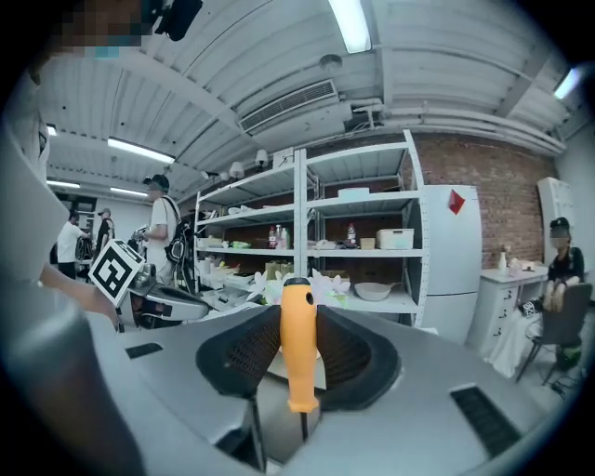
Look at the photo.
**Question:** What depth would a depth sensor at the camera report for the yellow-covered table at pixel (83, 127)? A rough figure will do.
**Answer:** I don't see the yellow-covered table anywhere in the frame.

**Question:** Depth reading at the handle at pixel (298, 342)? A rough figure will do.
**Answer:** 0.1 m.

